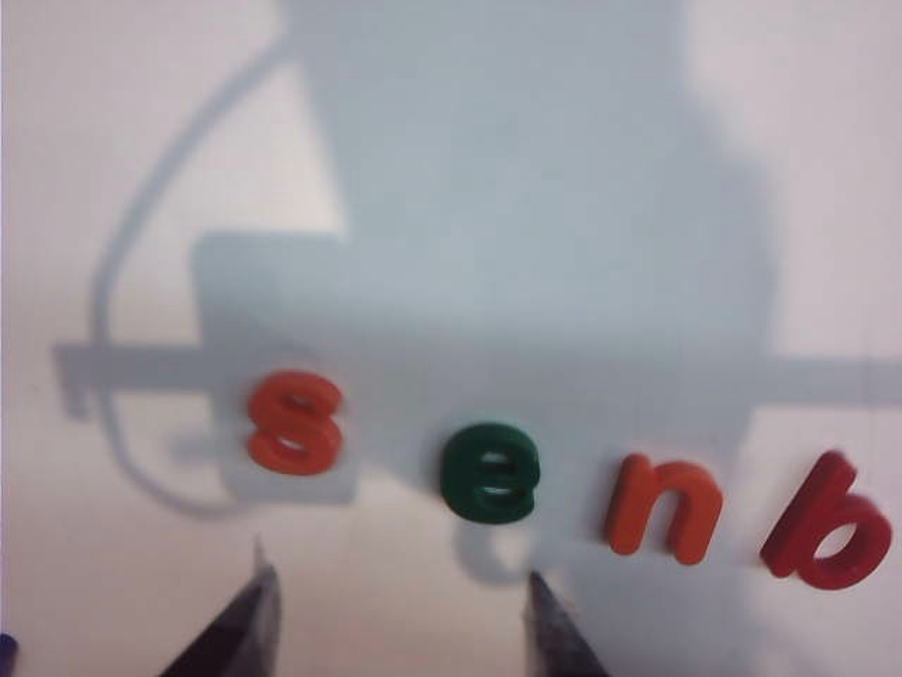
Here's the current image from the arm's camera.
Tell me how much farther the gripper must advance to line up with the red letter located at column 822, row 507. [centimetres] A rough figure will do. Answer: 4 cm
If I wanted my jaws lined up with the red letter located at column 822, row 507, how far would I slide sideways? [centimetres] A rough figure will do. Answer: right 9 cm
